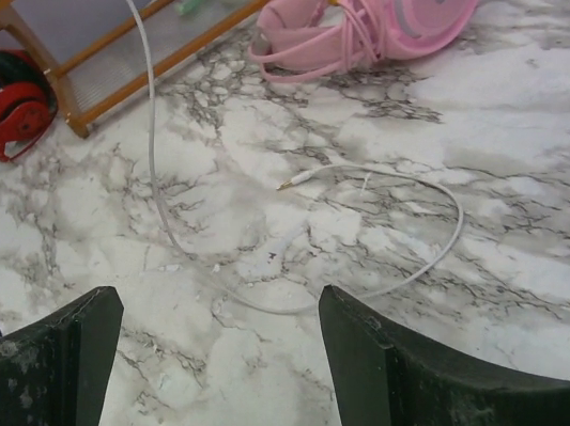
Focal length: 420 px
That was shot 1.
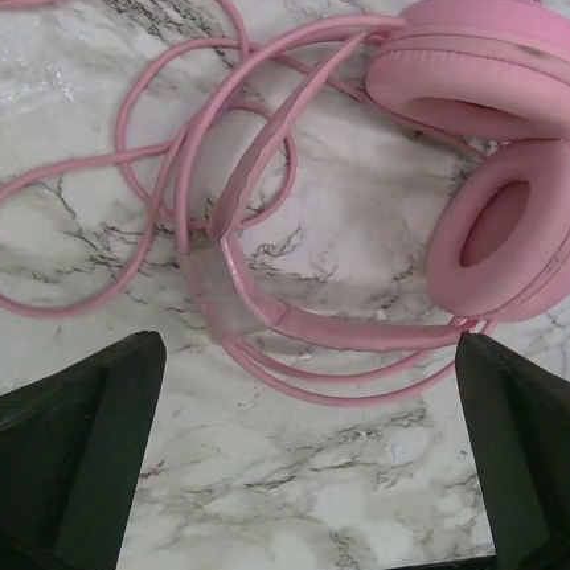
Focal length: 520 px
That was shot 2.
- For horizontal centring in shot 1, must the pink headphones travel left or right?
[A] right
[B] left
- [B]
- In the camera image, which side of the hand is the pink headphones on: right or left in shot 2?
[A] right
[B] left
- [A]
